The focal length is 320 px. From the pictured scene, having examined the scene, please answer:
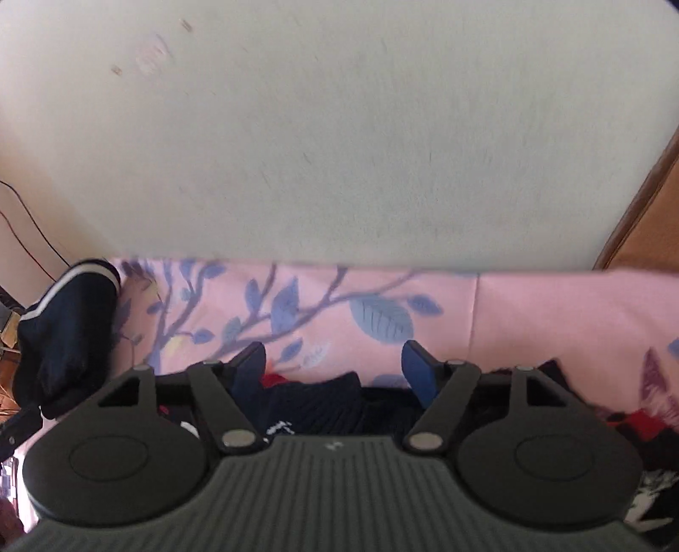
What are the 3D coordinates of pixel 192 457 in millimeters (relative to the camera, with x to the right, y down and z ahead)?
(-30, 35, 52)

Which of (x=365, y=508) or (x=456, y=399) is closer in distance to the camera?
(x=365, y=508)

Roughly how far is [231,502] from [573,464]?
0.220 ft

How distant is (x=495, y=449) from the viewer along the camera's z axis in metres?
0.054

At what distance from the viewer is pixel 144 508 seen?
38 mm

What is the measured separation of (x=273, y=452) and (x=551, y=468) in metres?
0.057

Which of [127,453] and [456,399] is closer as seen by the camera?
[127,453]

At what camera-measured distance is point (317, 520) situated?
0.136ft

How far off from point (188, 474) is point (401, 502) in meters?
0.040

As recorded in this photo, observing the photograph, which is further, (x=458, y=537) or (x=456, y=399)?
(x=456, y=399)

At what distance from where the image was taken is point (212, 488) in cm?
4.6

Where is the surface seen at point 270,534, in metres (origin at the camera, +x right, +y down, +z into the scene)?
(-0.011, 0.039, 0.038)

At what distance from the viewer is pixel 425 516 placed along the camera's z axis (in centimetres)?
4.1

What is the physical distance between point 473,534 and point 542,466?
0.87 inches

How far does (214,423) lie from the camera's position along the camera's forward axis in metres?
0.065

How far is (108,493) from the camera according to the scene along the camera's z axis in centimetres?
3.7

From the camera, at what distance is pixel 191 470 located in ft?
0.162
